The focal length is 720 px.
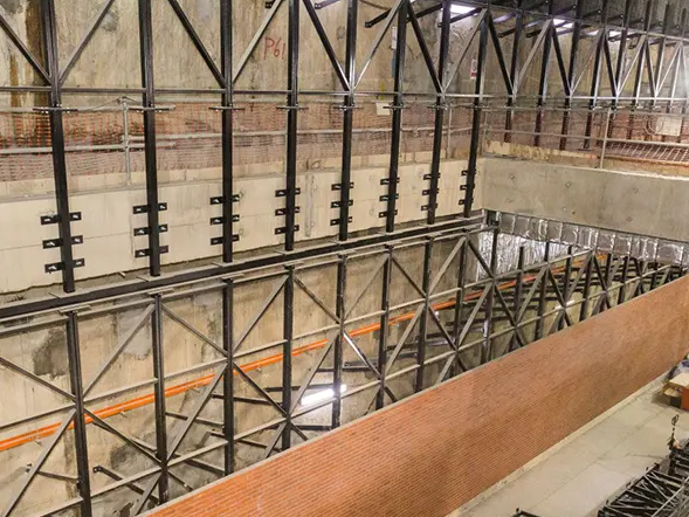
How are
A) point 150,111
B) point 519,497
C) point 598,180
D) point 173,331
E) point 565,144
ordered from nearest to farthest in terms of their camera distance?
point 150,111 < point 173,331 < point 598,180 < point 519,497 < point 565,144

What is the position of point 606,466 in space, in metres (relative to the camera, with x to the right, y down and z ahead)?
(5.13, 4.09, 14.08)

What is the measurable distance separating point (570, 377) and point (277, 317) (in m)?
7.23

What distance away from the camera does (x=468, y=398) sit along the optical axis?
11.6 m

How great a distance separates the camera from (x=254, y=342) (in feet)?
31.0

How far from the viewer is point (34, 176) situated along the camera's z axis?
7024 millimetres

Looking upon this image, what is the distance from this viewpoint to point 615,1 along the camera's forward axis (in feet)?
52.4

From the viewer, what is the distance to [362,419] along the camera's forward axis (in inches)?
383

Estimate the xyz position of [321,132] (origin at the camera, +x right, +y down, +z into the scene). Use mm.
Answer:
(-328, -1684, 10003)

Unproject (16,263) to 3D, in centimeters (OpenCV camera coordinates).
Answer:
(-295, 5, 640)

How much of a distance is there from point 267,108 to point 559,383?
26.7 feet

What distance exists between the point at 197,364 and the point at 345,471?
266 cm

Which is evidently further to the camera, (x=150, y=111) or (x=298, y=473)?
(x=298, y=473)

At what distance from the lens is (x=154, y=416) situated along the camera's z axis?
26.3 feet

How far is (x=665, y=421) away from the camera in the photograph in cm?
1622

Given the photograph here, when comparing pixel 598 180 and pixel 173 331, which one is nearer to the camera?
pixel 173 331

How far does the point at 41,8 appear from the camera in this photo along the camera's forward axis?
673 cm

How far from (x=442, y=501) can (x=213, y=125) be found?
7.02 meters

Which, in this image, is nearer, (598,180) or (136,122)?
(136,122)

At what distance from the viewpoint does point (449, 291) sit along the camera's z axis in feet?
36.7

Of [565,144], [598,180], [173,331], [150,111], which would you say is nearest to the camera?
[150,111]

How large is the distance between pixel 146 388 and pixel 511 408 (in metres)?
7.04

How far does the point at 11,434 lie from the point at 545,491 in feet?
31.3
